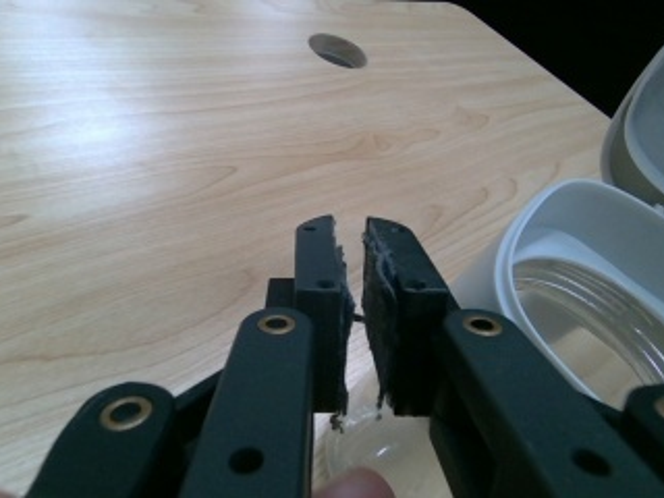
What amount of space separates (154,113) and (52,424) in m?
0.162

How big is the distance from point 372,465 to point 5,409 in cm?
11.7

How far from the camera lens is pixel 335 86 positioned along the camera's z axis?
1.031 feet

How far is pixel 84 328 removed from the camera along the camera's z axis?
0.492 feet

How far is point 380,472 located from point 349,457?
0.038 ft

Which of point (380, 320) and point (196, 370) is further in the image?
point (196, 370)

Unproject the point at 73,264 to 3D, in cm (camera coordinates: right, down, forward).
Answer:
(-9.8, 0.6, 16.3)

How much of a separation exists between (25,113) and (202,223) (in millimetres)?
101

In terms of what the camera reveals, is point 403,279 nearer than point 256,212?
Yes

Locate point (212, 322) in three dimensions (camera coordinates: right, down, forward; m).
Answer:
(-0.046, 0.028, 0.168)

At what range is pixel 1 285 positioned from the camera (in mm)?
149

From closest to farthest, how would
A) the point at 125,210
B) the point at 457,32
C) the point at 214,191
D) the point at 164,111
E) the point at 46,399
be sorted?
the point at 46,399
the point at 125,210
the point at 214,191
the point at 164,111
the point at 457,32

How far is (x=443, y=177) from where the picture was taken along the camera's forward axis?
28.6 cm

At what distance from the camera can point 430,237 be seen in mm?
244

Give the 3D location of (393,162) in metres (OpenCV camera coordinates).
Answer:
(0.037, -0.053, 0.277)

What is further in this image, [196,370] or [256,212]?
[256,212]

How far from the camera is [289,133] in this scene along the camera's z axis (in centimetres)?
26.1

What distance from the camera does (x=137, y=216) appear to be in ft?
0.612

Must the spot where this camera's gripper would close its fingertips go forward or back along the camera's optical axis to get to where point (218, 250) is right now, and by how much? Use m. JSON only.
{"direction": "forward", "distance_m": 0.077}

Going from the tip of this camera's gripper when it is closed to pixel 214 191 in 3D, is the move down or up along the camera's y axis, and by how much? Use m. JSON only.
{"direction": "up", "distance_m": 0.034}

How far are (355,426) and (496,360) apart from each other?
10.9cm

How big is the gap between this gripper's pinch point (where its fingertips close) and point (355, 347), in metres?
0.078

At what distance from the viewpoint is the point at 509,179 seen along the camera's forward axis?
0.313 meters

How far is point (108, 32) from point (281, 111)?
0.115 metres

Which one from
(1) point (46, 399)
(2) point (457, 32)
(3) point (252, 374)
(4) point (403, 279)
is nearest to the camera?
(3) point (252, 374)

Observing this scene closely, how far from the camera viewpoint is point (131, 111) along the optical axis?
0.226 m

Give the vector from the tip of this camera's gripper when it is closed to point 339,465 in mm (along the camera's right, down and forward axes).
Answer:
(-1, 65, 34)
